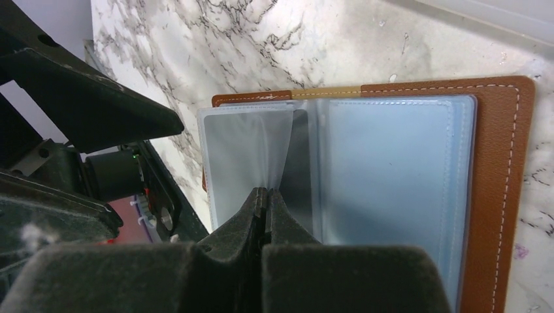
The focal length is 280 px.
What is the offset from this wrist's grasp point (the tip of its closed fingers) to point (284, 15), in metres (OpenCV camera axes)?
(0.008, -0.097, 0.005)

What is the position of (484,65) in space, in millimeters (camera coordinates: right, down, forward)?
(70, -31, 95)

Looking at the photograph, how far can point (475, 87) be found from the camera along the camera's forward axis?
9.6 cm

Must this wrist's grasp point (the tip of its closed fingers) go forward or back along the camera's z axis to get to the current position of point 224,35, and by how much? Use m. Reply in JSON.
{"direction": "forward", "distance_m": 0.049}

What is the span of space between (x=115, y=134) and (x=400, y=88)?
0.152 metres

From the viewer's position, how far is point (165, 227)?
0.363 meters

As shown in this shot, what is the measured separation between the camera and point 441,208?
0.359ft

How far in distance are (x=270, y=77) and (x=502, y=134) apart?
0.395ft

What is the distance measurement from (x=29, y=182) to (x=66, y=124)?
0.260 ft

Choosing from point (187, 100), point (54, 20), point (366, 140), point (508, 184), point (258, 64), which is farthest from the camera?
point (54, 20)

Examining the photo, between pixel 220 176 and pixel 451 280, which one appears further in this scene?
pixel 220 176

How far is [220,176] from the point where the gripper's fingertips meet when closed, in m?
0.028

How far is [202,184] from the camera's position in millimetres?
273

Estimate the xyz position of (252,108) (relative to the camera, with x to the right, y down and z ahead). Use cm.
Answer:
(-1.3, -2.5, 14.3)

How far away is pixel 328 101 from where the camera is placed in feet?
0.455

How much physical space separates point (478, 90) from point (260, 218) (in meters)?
0.087

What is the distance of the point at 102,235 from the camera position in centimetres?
10.4

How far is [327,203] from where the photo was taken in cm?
15.0

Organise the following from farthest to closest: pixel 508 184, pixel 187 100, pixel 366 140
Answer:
pixel 187 100
pixel 366 140
pixel 508 184

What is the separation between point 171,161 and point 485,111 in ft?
0.970

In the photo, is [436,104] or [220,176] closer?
[436,104]

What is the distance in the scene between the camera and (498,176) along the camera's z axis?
0.315 ft

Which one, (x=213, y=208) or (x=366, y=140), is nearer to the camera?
(x=366, y=140)

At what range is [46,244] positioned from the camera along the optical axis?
0.105 meters

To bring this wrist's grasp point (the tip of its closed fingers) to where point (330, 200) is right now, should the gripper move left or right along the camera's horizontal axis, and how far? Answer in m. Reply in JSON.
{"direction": "right", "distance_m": 0.032}

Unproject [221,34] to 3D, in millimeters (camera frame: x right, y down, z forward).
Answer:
(-40, -88, 200)

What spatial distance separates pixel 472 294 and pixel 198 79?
8.86 inches
